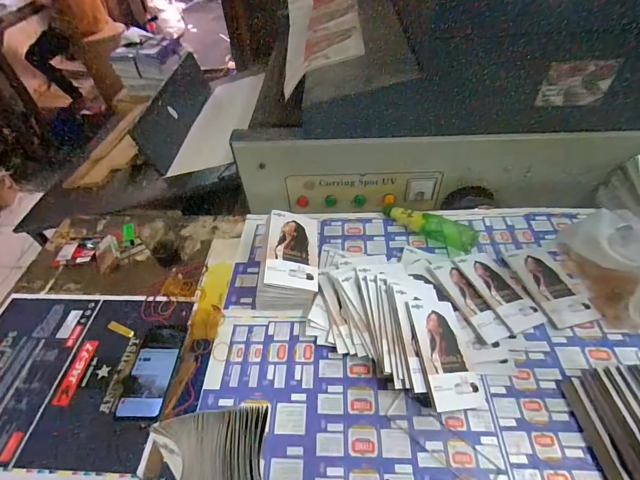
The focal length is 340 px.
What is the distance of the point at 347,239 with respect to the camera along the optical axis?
0.814 metres

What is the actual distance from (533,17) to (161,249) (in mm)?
911

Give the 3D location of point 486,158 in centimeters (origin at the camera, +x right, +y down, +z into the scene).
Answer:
(39.4, -19.3, 81.6)

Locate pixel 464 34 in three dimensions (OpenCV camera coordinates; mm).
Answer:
(315, -449, 750)

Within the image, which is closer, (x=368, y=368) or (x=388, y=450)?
(x=388, y=450)

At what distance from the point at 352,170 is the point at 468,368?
49.9cm

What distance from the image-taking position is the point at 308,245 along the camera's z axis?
0.694 meters

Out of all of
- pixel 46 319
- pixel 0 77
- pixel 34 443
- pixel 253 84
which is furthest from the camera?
pixel 0 77

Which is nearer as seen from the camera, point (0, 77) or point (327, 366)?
point (327, 366)

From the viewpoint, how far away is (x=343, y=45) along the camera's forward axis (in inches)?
35.42

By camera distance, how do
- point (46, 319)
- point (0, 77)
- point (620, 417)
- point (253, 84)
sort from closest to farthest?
point (620, 417) → point (46, 319) → point (253, 84) → point (0, 77)

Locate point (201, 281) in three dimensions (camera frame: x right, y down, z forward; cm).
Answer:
(-25.9, 9.1, 75.2)

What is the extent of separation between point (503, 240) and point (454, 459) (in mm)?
480

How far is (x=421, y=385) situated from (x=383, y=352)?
7.8 centimetres

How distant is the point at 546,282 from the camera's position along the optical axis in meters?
0.688

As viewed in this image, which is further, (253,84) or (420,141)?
(253,84)

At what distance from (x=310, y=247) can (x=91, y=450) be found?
492 millimetres

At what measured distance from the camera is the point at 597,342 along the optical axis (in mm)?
613

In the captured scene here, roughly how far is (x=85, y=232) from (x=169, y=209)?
8.71 inches

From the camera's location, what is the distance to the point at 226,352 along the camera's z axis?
2.098ft

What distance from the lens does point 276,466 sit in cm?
51.7

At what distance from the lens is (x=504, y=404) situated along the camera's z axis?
553mm

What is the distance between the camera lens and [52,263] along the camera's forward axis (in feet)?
2.629
